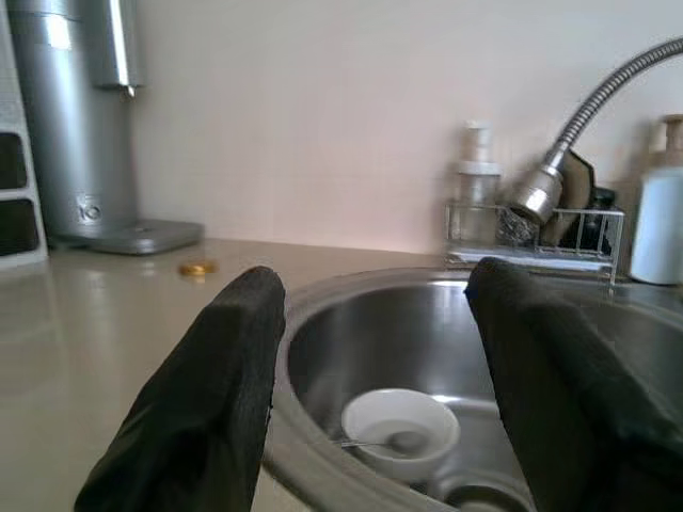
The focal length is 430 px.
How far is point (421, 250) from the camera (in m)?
0.624
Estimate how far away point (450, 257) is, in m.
0.537
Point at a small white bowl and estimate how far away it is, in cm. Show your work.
Position in the image: (399, 428)
Edge pixels: (352, 401), (443, 458)
Apparent size = √((443 − 352)² + (458 − 401)²) = 107 px
Actual size ≈ 10.5 cm
Distance from the camera = focal length × actual size ÷ apparent size = 430 × 10.5 ÷ 107 = 42.2 cm
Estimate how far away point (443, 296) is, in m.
0.505
